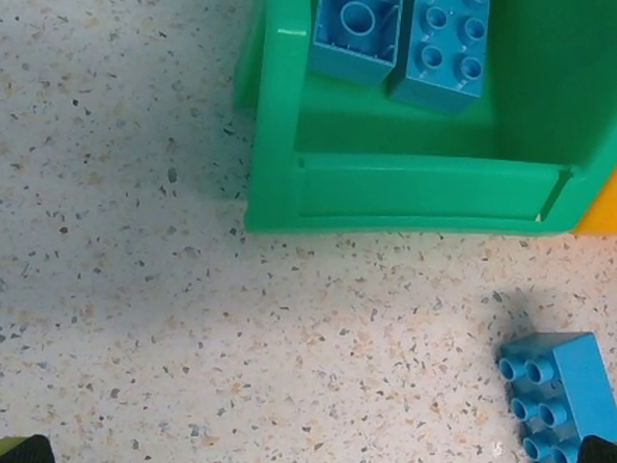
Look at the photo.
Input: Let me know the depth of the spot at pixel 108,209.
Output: 18.9 centimeters
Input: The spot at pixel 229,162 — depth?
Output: 20.3 centimeters
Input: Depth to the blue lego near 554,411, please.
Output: 18.7 centimeters
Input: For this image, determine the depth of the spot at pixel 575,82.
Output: 18.6 centimeters
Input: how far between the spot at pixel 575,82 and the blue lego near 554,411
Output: 11.3 centimeters
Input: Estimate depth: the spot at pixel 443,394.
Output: 20.7 centimeters
